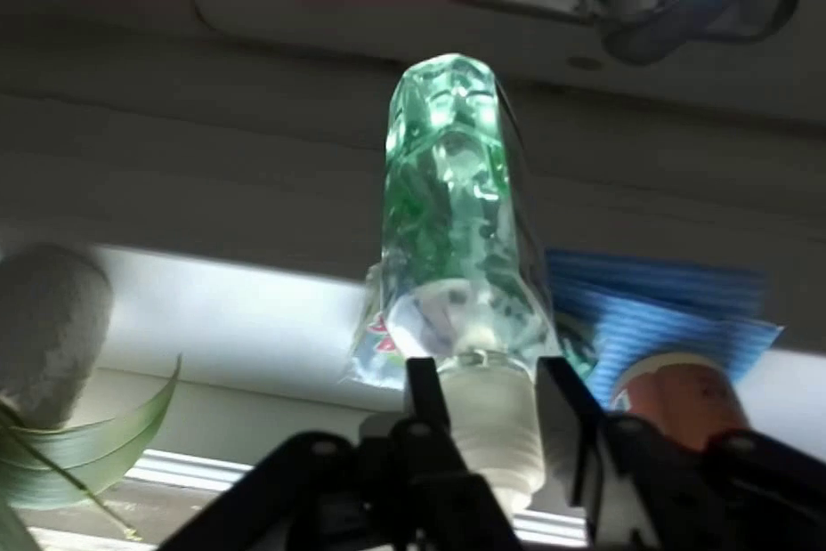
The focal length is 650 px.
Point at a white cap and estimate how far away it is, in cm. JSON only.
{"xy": [490, 394], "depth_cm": 16.8}
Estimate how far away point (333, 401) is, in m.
0.420
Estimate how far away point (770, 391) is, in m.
0.379
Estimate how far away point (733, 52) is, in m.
0.484
